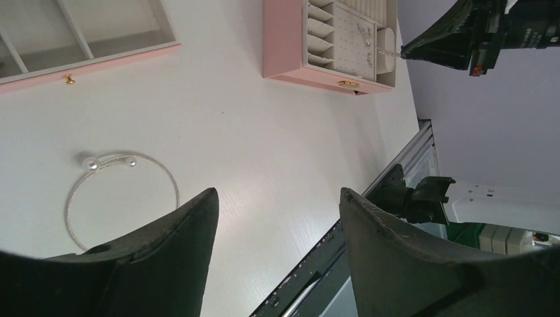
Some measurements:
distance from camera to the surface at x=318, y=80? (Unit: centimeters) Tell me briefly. 42cm.
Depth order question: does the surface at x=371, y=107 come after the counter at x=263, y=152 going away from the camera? Yes.
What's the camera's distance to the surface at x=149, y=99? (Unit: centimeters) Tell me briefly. Looks like 31cm.
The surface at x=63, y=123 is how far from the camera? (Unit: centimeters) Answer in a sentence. The camera is 26cm from the surface at x=63, y=123.
